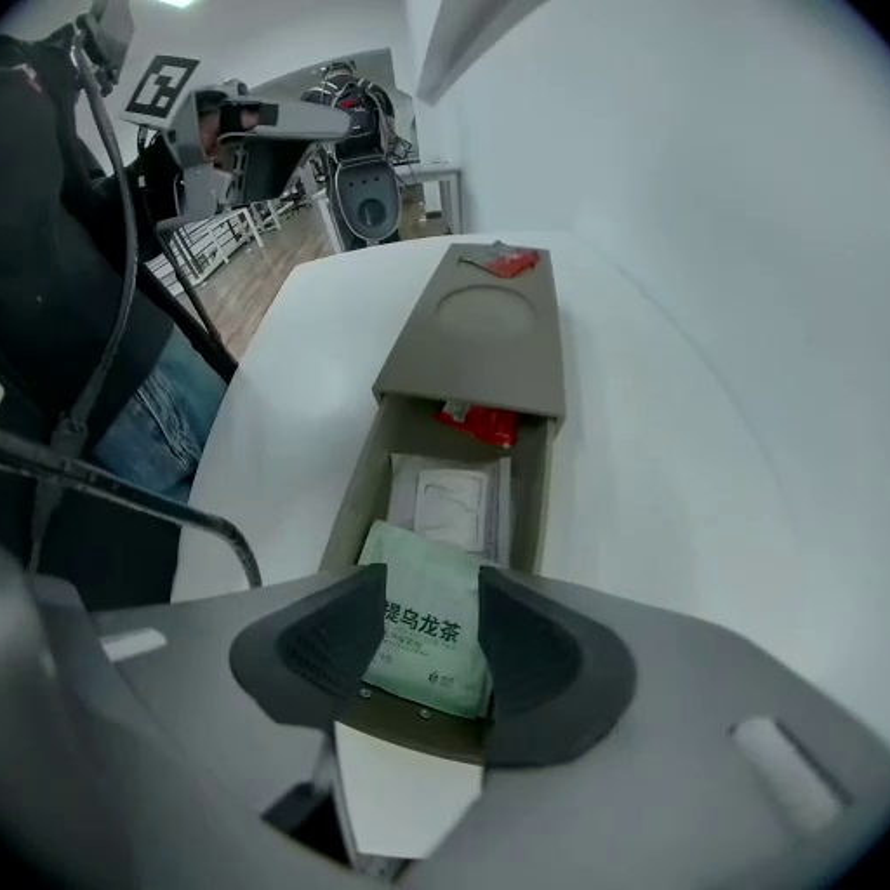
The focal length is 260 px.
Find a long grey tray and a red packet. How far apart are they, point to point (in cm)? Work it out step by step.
Long grey tray: at (484, 376), depth ~ 16.4 cm
Red packet: at (475, 421), depth ~ 20.7 cm
Gap in the image plane ~ 2.6 cm
Depth gap = 20.7 - 16.4 = 4.3 cm
Total distance = sqrt(gap in the image plane**2 + depth gap**2) = sqrt(2.6**2 + 4.3**2) = 5.0 cm
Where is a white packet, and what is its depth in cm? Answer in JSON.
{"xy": [444, 504], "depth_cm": 17.8}
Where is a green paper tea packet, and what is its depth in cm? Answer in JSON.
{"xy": [425, 609], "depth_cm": 14.2}
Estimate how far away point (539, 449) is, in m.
0.167
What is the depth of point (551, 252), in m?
0.396
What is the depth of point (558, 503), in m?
0.184
